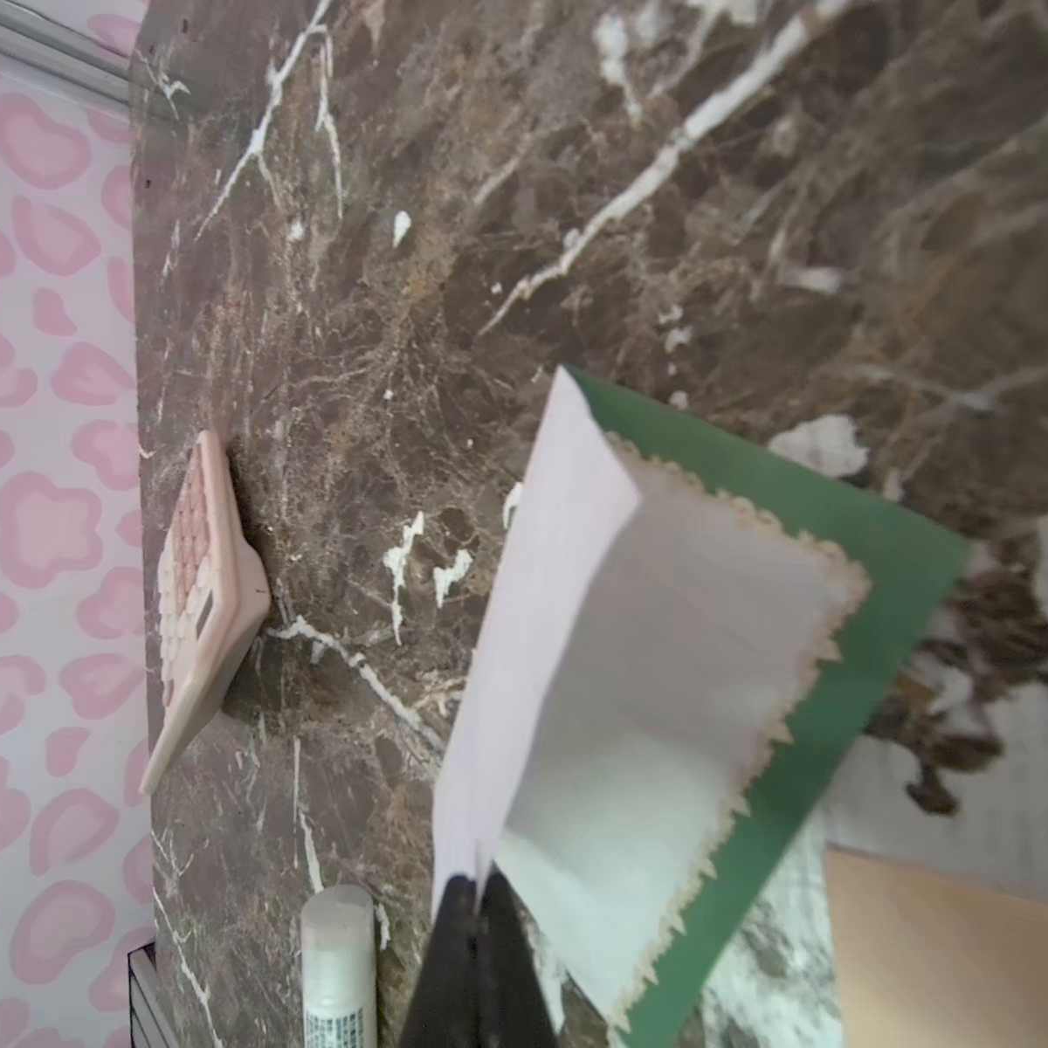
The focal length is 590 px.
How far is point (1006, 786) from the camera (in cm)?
8.5
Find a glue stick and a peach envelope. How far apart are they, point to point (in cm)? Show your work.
Glue stick: pixel (339, 961), depth ≈ 19.8 cm
Peach envelope: pixel (1000, 953), depth ≈ 8.6 cm
Gap in the image plane ≈ 14.6 cm
Depth gap = 19.8 − 8.6 = 11.2 cm
Distance = √(gap in the image plane² + depth gap²) = √(14.6² + 11.2²) = 18.4 cm
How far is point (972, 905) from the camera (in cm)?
8.8
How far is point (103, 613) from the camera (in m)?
0.517
